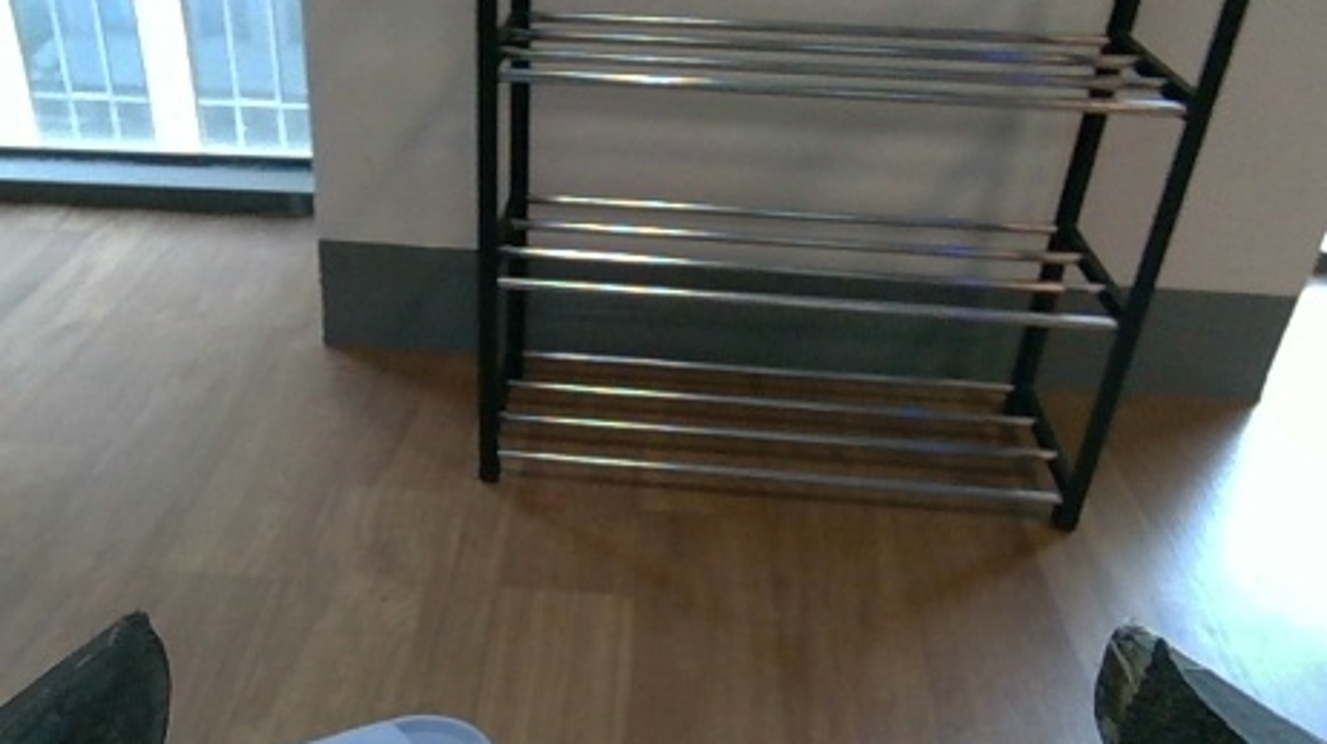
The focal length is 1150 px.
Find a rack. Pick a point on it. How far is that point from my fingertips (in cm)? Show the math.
Where the fingertips would meet: pixel (619, 653), depth ≈ 10.2 cm
Rack: pixel (969, 438), depth ≈ 104.0 cm
Forward = object depth - fingertip depth = 104.0 - 10.2 = 93.8 cm
Right of the fingertips ≈ 40.1 cm
Down from the fingertips ≈ 0.2 cm
Straight-line distance = √(forward² + right² + down²) = √(93.8² + 40.1² + 0.2²) = 102.0 cm
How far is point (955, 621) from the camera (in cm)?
83.8
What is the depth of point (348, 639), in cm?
82.1
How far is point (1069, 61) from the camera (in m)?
0.888
